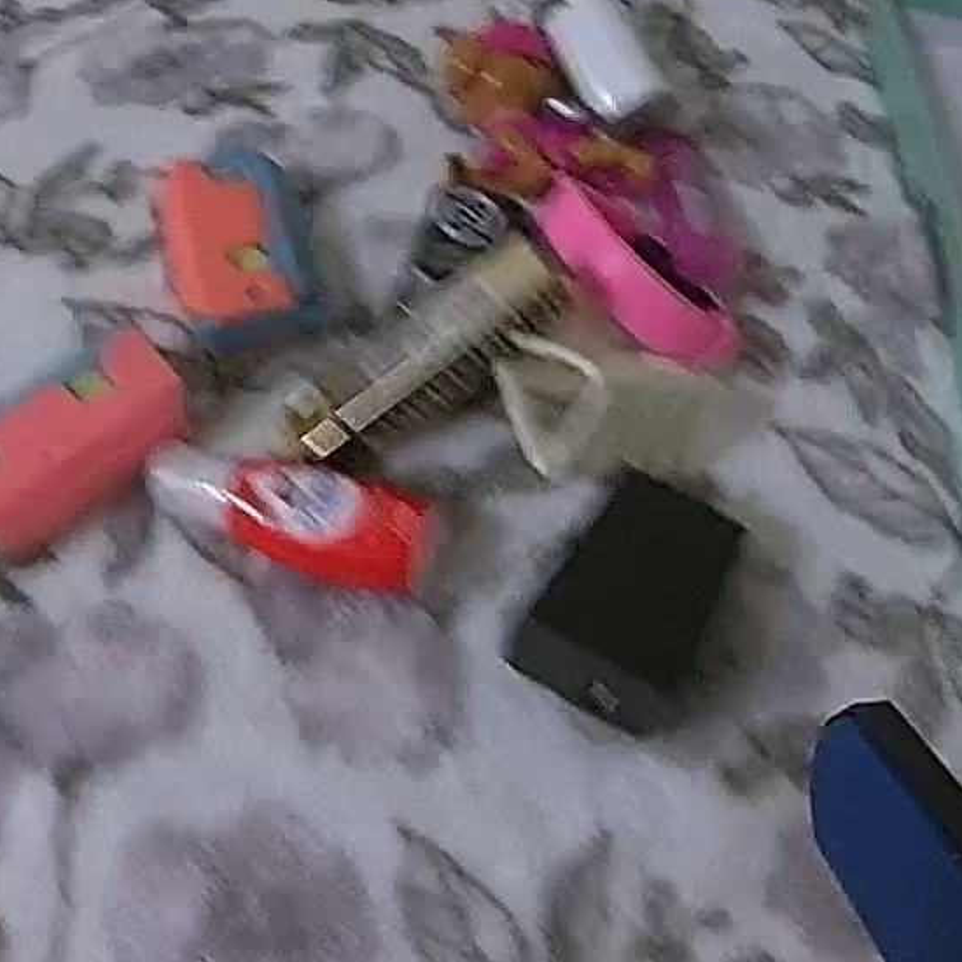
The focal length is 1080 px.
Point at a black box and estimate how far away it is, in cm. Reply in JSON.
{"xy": [632, 606], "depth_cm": 23.3}
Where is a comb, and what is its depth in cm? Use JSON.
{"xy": [439, 369], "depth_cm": 27.2}
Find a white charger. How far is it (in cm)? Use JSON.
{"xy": [606, 46], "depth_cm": 32.8}
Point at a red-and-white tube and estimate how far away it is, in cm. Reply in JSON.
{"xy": [317, 518], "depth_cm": 26.2}
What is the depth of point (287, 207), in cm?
32.5
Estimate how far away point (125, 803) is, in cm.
24.1
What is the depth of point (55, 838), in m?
0.235
